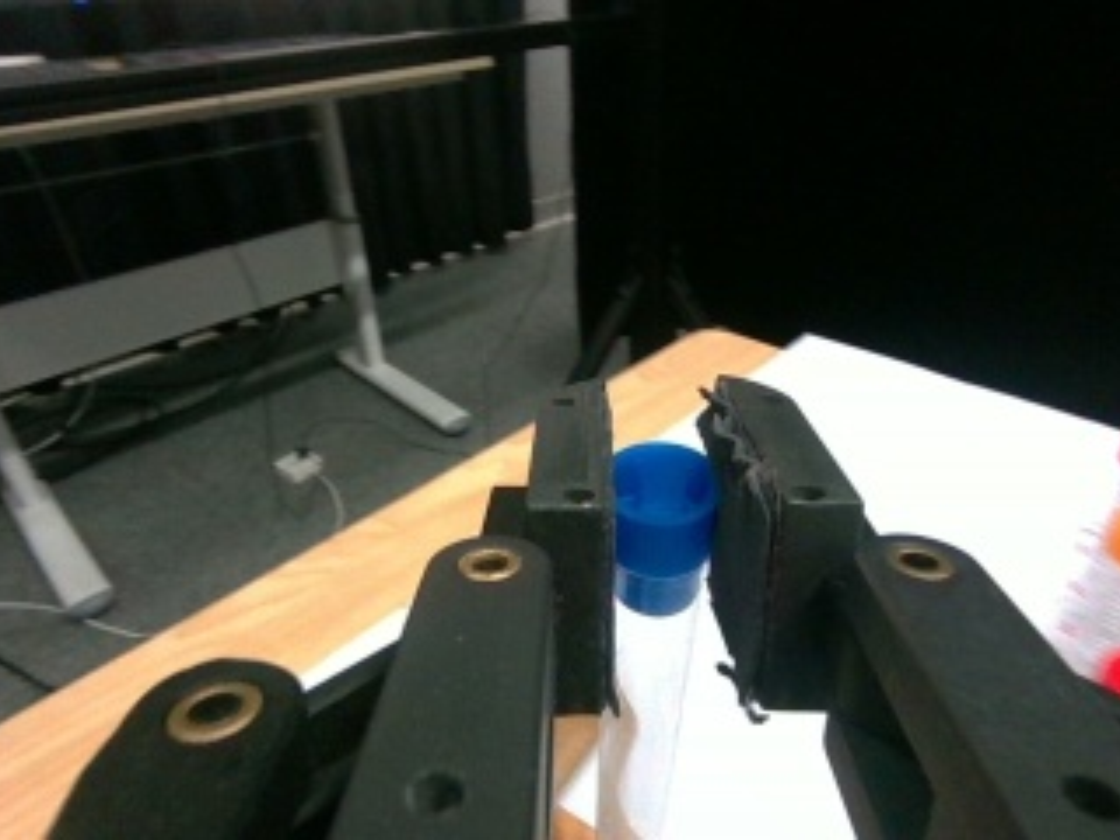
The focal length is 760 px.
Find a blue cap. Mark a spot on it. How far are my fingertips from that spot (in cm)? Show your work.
Where the fingertips would meet: at (657, 464), depth ≈ 11.2 cm
Blue cap: at (663, 470), depth ≈ 9.0 cm
Forward = object depth - fingertip depth = 9.0 - 11.2 = -2.2 cm
Right of the fingertips ≈ -0.1 cm
Down from the fingertips ≈ -0.1 cm
Total distance = sqrt(forward^2 + right^2 + down^2) = sqrt((-2.2)^2 + (-0.1)^2 + (-0.1)^2) = 2.2 cm
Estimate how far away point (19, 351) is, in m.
1.359
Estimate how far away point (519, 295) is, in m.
2.263
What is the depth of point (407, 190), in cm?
224.0
